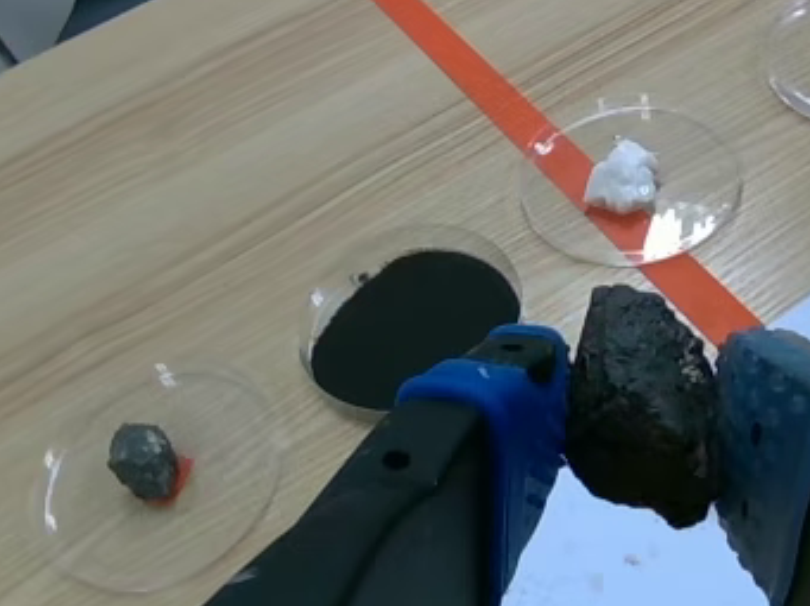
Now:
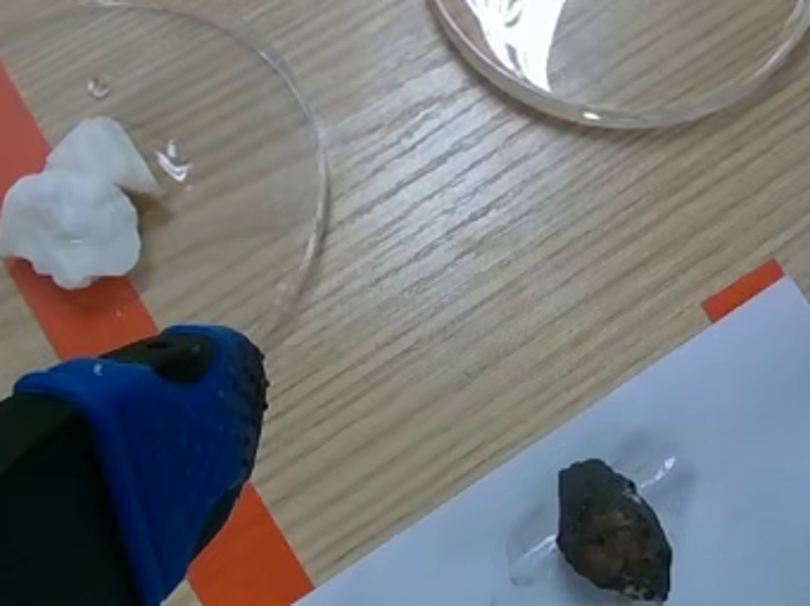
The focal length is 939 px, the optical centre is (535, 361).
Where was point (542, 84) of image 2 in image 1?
out of view
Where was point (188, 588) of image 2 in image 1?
[699, 330]
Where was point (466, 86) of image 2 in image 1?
[800, 122]
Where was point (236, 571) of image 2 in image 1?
[723, 321]
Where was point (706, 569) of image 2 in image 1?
out of view
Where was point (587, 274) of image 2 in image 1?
out of view
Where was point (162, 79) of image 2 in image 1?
[647, 134]
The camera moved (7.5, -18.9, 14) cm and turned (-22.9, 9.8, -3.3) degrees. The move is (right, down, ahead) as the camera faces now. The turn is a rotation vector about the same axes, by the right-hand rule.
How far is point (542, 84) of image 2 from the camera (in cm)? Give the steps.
In image 1: out of view, so can't triangulate
Depth ≈ 20.5 cm
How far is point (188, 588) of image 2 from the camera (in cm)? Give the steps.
In image 1: (699, 330)
Lens distortion: small
Without the rotation = (699, 330) rotated by (22.9, -9.8, 3.3) degrees = (556, -64)
Shift in y = -64 - 588 = -652 px
Pixels from centre = -64 - 361 = -425 px
Depth = (focal length * move down - pixels from centre * move ahead) / shift = (939 * (-18.9) - (-425) * 14) / (-652) = (-17747.1 - (-5950)) / (-652) = -11797.1 / (-652) = 18.1 cm
